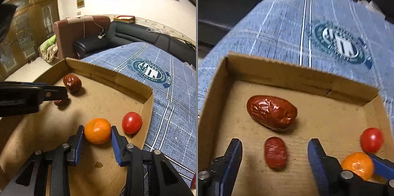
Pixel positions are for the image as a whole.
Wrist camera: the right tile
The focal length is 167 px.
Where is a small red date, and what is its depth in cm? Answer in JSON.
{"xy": [275, 156], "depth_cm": 13.3}
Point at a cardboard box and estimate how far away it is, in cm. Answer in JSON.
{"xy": [298, 76], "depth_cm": 18.0}
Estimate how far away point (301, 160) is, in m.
0.155
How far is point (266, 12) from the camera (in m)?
0.287
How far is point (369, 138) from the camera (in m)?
0.167
